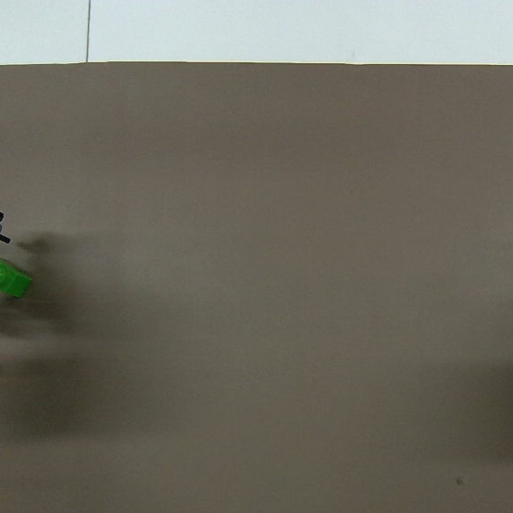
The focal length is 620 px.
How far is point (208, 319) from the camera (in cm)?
85.4
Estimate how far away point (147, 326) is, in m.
0.856
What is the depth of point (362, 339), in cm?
85.2
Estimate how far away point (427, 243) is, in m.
0.874
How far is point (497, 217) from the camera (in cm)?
87.7
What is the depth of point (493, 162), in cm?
88.5
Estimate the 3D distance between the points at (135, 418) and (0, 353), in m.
0.208
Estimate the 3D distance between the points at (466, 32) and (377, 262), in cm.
36.9
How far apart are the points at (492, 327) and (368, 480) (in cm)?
26.9
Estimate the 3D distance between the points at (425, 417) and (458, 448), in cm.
6.1
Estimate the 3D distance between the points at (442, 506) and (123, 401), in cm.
45.5
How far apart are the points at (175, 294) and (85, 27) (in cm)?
42.4
